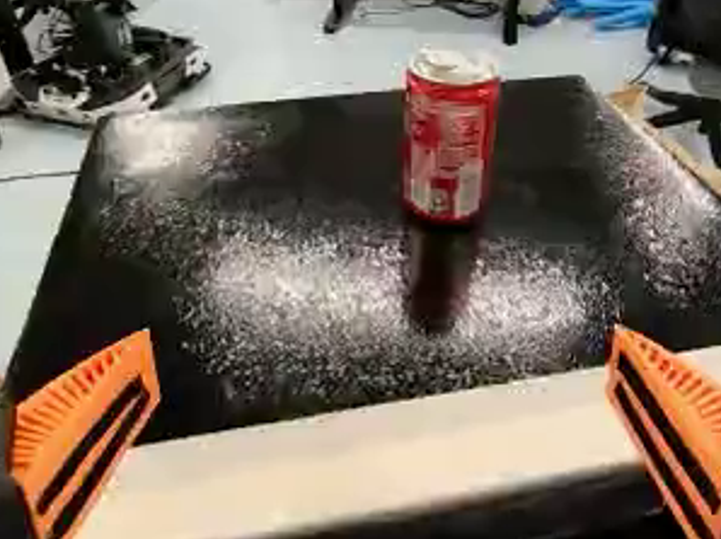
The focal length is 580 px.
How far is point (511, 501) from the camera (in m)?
0.249
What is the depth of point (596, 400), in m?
0.287
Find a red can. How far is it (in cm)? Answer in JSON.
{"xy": [453, 88], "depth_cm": 33.6}
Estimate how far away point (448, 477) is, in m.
0.253
